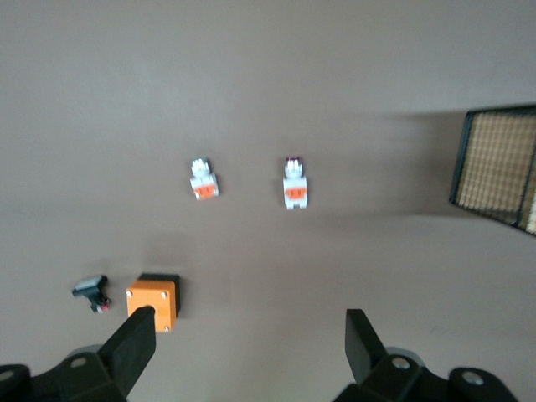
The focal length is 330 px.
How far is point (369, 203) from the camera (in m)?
0.563
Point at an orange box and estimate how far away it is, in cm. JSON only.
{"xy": [159, 295], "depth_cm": 53.3}
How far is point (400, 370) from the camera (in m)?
0.101
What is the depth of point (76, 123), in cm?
52.8
